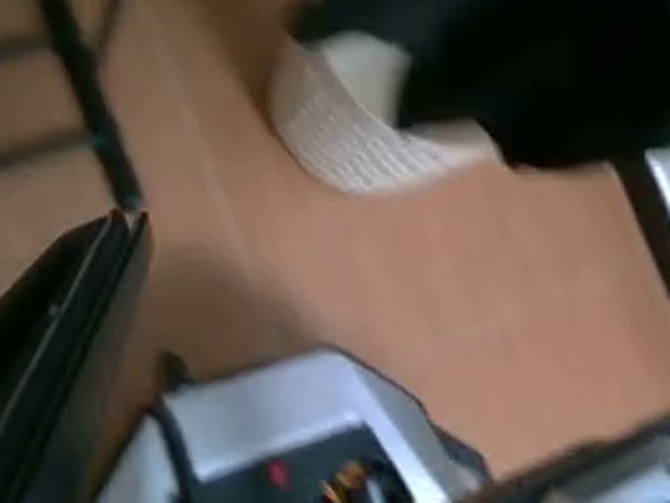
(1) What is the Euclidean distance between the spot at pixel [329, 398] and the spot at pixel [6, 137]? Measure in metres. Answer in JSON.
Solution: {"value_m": 0.609}
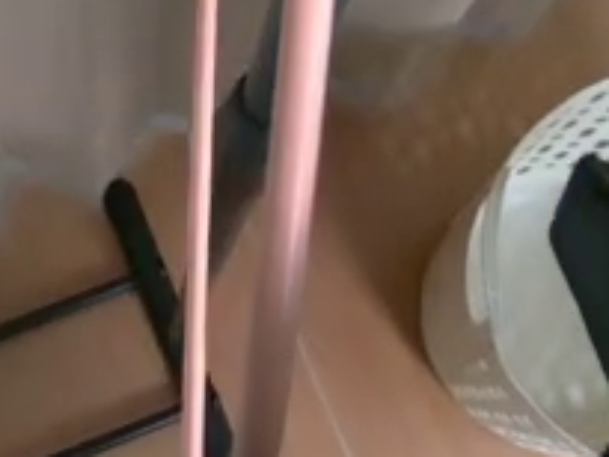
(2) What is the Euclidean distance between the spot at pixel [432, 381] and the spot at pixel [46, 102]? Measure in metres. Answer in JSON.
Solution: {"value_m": 0.574}
